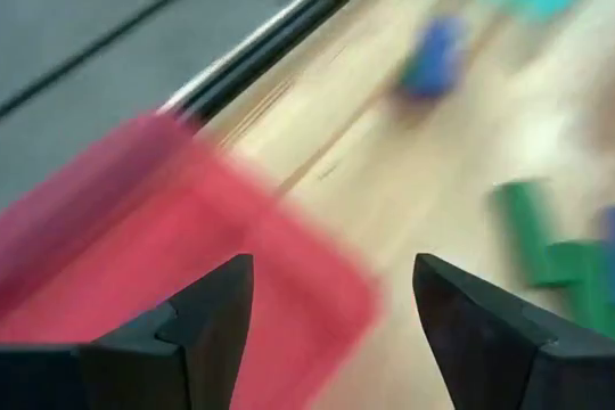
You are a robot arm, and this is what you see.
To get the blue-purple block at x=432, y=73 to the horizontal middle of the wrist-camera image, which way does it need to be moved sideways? left
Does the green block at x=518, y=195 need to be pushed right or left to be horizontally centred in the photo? left
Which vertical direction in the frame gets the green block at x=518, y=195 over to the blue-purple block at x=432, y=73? up
